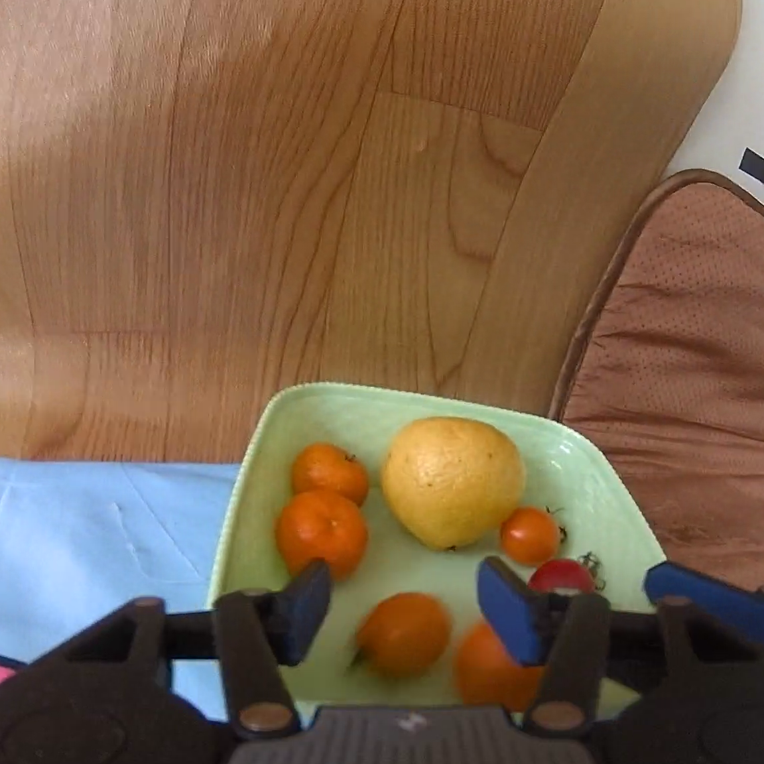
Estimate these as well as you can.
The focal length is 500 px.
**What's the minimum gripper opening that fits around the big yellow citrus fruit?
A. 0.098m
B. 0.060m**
B. 0.060m

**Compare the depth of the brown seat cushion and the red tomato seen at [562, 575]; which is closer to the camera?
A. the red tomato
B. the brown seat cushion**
A. the red tomato

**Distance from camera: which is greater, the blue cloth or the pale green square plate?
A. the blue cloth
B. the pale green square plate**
B. the pale green square plate

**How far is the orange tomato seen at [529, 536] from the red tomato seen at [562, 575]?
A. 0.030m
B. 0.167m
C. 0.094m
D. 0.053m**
A. 0.030m

